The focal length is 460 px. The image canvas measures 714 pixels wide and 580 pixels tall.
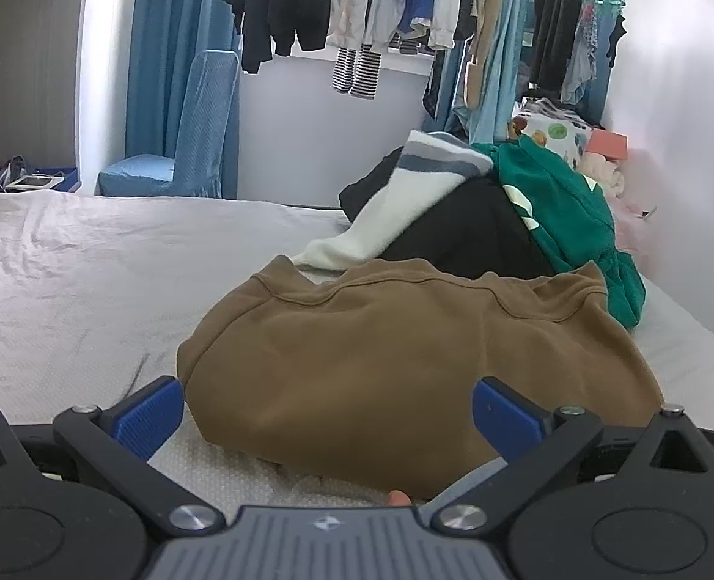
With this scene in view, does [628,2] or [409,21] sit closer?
[409,21]

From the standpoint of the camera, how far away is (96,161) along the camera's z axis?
66.49 inches

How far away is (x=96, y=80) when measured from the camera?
4.995 ft

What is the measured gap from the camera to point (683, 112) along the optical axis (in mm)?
1781

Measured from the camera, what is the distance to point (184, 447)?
0.413 meters

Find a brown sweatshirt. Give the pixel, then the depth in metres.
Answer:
(410, 363), 0.410 metres

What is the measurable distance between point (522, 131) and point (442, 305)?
1.724 metres

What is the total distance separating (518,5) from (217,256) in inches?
62.75

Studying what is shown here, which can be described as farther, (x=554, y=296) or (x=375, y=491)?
(x=554, y=296)

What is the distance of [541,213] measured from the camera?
29.13 inches

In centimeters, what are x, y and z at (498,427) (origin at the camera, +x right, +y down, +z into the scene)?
(4.1, 4.0, 12.6)

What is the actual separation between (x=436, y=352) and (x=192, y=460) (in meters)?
0.254

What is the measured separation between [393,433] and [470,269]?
0.379m

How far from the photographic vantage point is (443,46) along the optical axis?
1401 millimetres

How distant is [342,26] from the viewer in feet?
5.623

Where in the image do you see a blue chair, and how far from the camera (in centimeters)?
(191, 136), 163.0 centimeters

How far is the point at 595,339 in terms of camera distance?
0.493 m

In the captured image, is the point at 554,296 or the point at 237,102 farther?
the point at 237,102

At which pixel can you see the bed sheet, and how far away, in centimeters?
(25,288), 62.3 centimeters

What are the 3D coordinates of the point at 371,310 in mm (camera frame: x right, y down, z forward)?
(15, 20, 466)
